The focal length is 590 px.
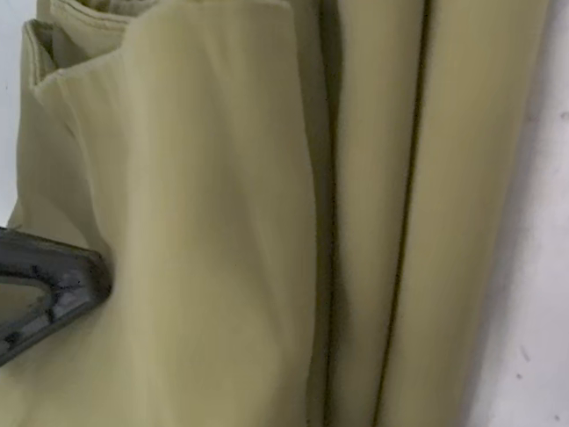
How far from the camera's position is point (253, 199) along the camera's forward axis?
0.11 metres

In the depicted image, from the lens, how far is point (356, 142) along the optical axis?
11.1 centimetres

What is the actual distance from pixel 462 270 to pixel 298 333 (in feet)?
0.11

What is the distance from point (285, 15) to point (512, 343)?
0.233ft

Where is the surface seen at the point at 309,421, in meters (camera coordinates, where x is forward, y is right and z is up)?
(0.117, 0.005, -0.039)

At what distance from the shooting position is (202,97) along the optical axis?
113 mm

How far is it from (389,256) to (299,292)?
0.02 meters

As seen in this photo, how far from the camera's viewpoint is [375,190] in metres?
0.11

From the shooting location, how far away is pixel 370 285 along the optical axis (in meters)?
0.11

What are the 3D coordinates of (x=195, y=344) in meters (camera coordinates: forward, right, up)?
(0.115, -0.017, -0.024)

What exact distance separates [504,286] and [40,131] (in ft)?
0.59

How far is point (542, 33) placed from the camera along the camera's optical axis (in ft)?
0.35

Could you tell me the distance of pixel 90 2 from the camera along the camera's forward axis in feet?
0.73

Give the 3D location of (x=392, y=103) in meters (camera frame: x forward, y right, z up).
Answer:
(0.108, 0.020, 0.019)

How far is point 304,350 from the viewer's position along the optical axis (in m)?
0.11

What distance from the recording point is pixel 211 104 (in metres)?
0.11
